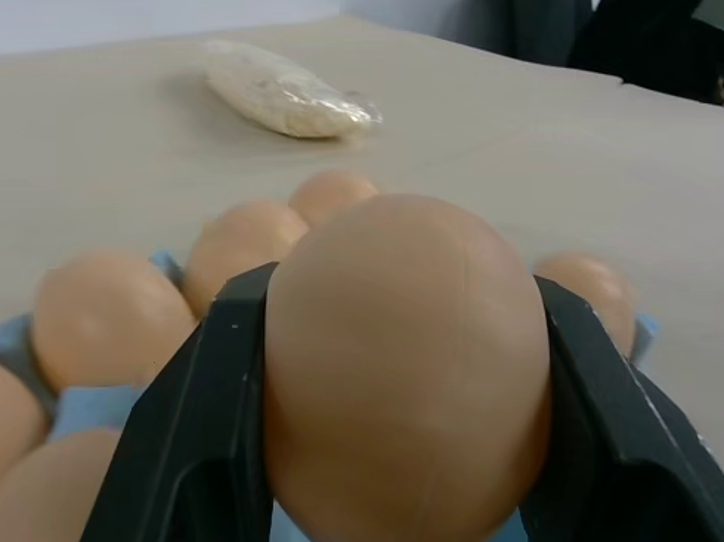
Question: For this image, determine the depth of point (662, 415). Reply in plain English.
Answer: I'd say 6.3 centimeters.

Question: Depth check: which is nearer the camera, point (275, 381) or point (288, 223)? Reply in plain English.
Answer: It looks like point (275, 381) is nearer.

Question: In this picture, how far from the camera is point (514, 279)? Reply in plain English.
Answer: That's 7.2 centimeters.

